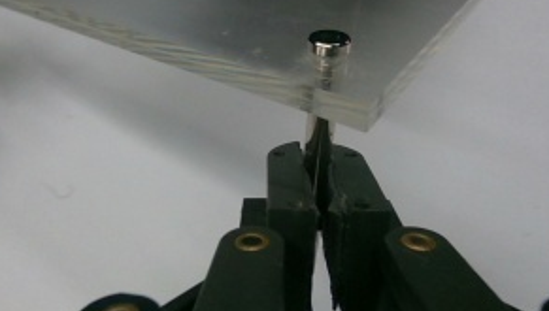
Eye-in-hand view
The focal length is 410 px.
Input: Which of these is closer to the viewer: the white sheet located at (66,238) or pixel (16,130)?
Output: white sheet located at (66,238)
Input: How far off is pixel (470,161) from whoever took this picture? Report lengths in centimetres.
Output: 17.4
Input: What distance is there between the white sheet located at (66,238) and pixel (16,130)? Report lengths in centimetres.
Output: 8.5
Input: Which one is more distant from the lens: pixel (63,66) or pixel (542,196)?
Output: pixel (63,66)
